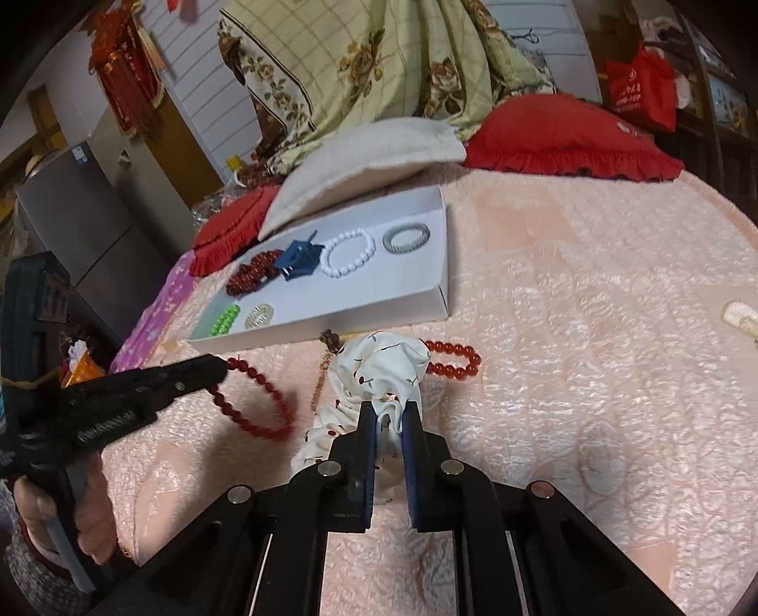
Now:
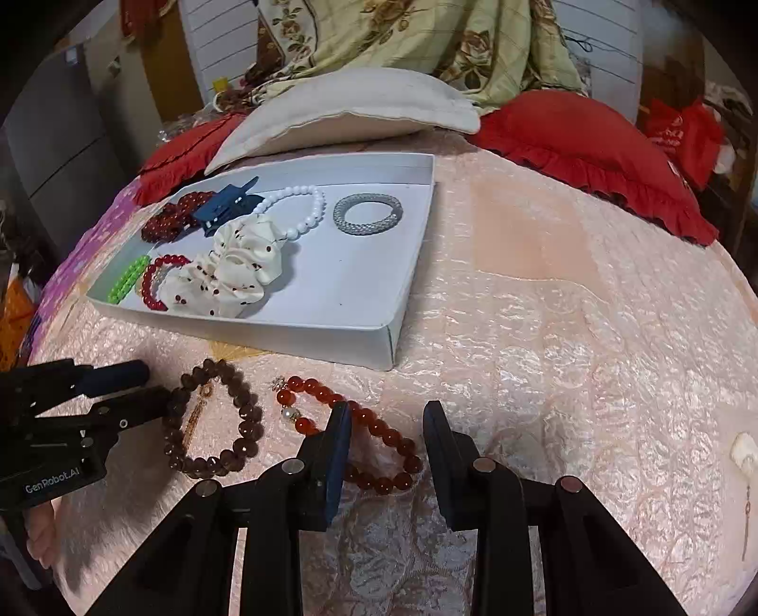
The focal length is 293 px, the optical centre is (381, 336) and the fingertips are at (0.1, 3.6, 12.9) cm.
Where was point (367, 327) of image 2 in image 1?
[425, 289]
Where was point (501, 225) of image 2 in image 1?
[498, 221]
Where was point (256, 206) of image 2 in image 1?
[321, 252]
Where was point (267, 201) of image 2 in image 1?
[328, 247]
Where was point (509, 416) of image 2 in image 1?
[525, 323]
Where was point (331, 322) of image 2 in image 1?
[400, 293]
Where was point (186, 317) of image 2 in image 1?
[289, 322]
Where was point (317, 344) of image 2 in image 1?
[395, 314]
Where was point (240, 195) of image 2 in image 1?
[307, 246]
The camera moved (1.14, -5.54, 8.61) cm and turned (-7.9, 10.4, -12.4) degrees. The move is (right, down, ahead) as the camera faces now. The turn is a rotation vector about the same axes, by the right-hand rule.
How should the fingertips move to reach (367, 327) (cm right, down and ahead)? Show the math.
Same point in image 1: (425, 289)
Lens distortion: small
With the camera's turn undone = (425, 289) rotated by (7.9, -10.4, 12.4) degrees = (386, 253)
Disparity in y = 253 - 327 = -74 px
Pixels from centre = 253 - 336 = -83 px
Depth = (focal length · move down - pixels from centre · move ahead) / disparity = (293 · (-5.54) - (-83) · 8.61) / (-74) = (-1623.22 - (-714.63)) / (-74) = -908.59 / (-74) = 12.3 cm
Right of the camera = (x - centre x) · depth / focal length = (367 - 381) · 12.3 / 293 = -0.6 cm
Down from the camera = (y - centre y) · depth / focal length = (327 - 336) · 12.3 / 293 = -0.4 cm
From the fingertips = (right, down, depth) - fingertips = (-0.6, -0.4, 12.3) - (0.1, 3.6, 12.9) = (-0.7, -4.0, -0.6) cm
Between the fingers? no
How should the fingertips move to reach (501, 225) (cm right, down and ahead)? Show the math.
Same point in image 1: (498, 221)
Lens distortion: too large to triangulate
Depth by eye ≈ 20.2 cm
Right of the camera ≈ 9.3 cm
Down from the camera ≈ -8.6 cm
From the fingertips = (right, down, depth) - fingertips = (9.3, -8.6, 20.2) - (0.1, 3.6, 12.9) = (9.2, -12.2, 7.3) cm
Between the fingers? no
